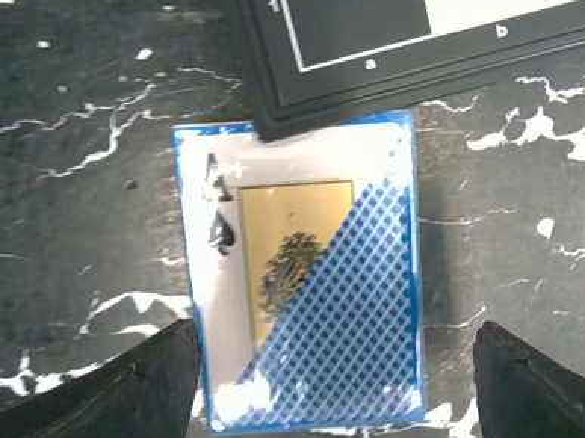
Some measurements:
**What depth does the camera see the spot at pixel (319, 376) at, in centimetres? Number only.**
16.9

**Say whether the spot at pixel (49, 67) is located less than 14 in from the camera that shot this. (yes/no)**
yes

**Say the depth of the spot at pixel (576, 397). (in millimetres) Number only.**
89

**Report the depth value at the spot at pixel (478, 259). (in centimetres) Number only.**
18.3

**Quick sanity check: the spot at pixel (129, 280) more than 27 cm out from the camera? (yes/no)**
no

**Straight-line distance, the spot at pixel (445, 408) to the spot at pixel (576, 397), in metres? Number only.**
0.106

